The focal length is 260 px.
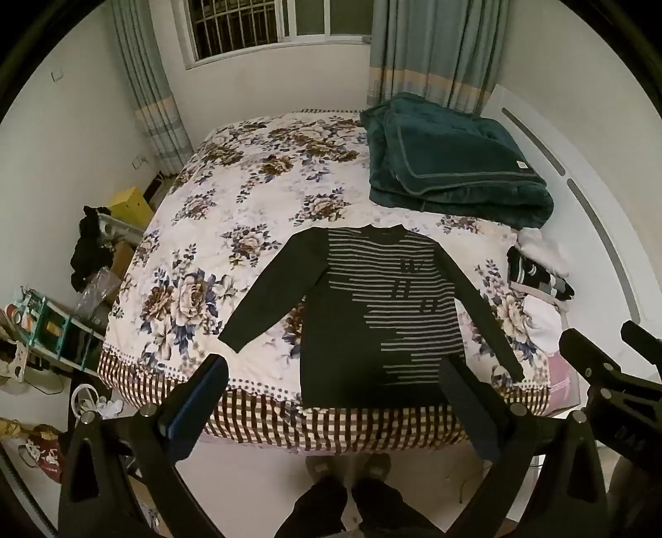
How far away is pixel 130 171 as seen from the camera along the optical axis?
4.508 feet

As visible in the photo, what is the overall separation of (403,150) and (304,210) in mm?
431

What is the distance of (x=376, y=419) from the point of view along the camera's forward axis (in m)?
0.57

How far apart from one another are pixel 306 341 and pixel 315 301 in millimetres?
122

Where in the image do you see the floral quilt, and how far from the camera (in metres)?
(232, 215), 0.914 metres

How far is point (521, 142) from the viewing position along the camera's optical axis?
56.3 cm

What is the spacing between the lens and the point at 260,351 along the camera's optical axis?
26.26 inches

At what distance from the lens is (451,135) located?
75.9cm

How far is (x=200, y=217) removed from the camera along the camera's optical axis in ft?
3.00

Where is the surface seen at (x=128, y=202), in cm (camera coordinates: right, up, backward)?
(-136.1, 53.8, -120.5)

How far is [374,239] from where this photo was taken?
0.86m

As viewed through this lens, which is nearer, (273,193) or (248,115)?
(273,193)

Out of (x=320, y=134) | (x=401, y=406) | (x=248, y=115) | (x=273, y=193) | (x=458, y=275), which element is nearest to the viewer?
(x=401, y=406)

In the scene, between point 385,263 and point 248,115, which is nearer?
point 385,263

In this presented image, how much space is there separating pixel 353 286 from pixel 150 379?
717 millimetres

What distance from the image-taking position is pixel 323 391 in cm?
61.5

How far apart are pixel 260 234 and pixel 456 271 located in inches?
27.24

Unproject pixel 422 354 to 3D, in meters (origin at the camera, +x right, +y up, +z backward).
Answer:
(0.248, -0.197, -0.666)
